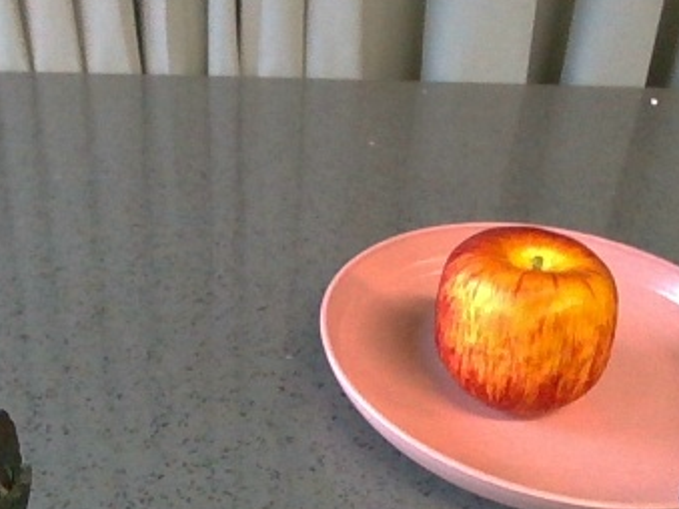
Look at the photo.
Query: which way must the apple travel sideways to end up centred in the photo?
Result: left
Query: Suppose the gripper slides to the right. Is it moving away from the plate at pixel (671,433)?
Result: no
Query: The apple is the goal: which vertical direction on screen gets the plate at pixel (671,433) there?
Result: up
